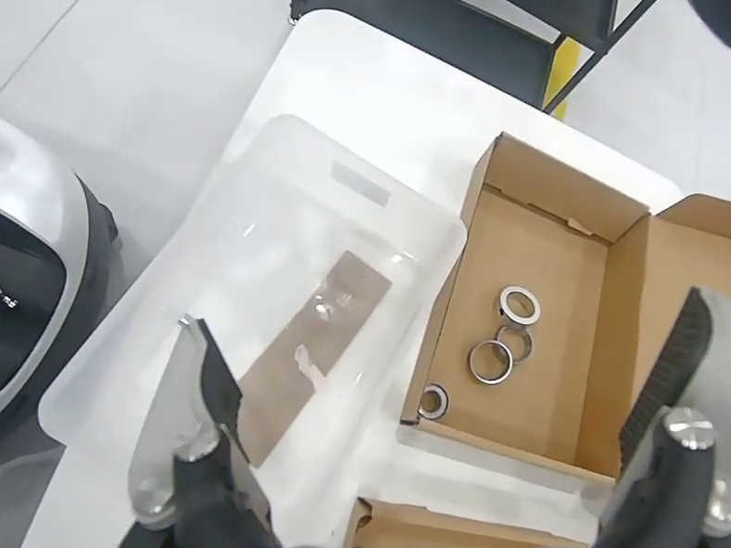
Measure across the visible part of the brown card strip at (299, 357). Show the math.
True size ~ 5.8 cm
Edges: (275, 339), (324, 375)
Size in the image = sqrt((324 - 275)**2 + (375 - 339)**2) = 61 px
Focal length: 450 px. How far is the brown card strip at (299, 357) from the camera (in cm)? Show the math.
Distance = focal length * true size / size in the image = 450 * 5.8 / 61 = 42.8 cm
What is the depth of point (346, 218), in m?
0.476
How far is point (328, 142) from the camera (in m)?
0.395
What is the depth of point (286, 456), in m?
0.399
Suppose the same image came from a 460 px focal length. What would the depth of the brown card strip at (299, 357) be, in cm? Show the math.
Distance = focal length * true size / size in the image = 460 * 5.8 / 61 = 43.7 cm
